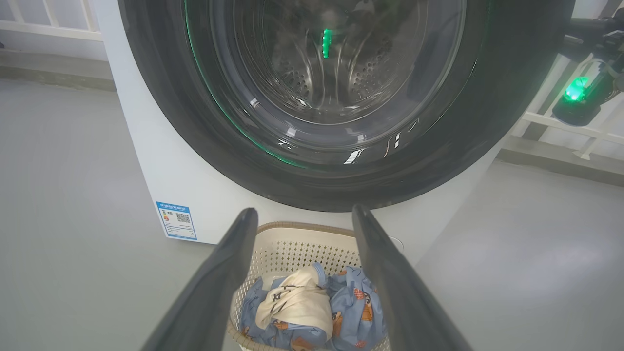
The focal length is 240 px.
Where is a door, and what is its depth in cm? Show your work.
Pixel: (487, 122)
Edge pixels: (159, 106), (526, 106)
Size in the image = 526 − 159 = 367 px
True size ≈ 44.7 cm
Distance = focal length × true size ÷ size in the image = 240 × 44.7 ÷ 367 = 29.2 cm
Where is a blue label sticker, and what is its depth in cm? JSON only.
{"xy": [177, 220], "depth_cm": 49.3}
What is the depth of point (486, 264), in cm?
62.9
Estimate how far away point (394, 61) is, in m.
0.319
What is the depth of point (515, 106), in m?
0.271
